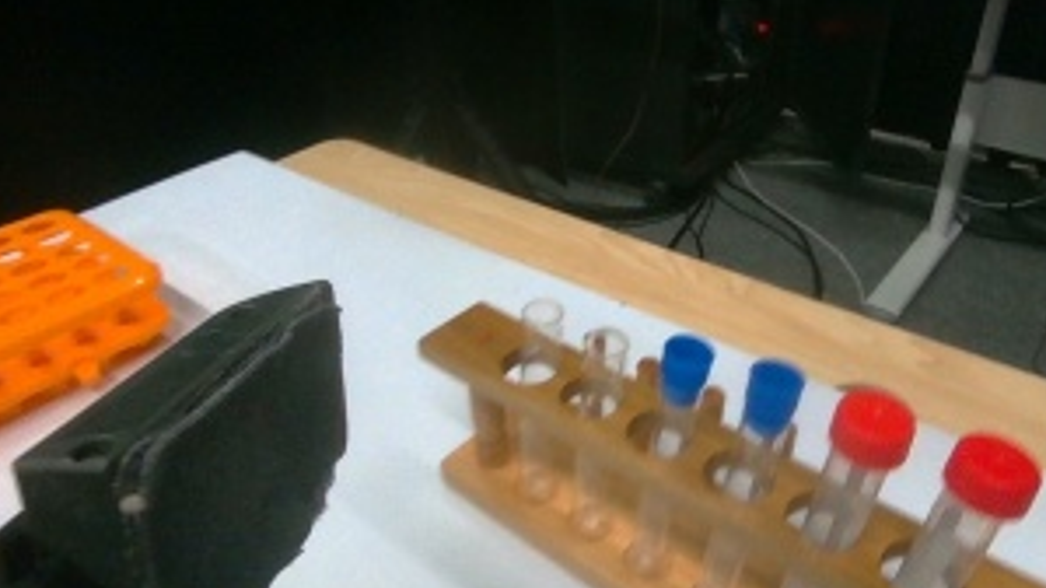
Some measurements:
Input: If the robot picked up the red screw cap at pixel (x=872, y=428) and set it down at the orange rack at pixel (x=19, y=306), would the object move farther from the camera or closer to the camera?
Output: Farther.
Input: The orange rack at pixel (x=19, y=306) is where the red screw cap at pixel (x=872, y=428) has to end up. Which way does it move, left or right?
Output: Left.
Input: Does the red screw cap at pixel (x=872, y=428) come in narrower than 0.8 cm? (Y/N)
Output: N.
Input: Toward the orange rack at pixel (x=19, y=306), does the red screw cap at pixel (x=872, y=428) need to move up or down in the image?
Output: Up.
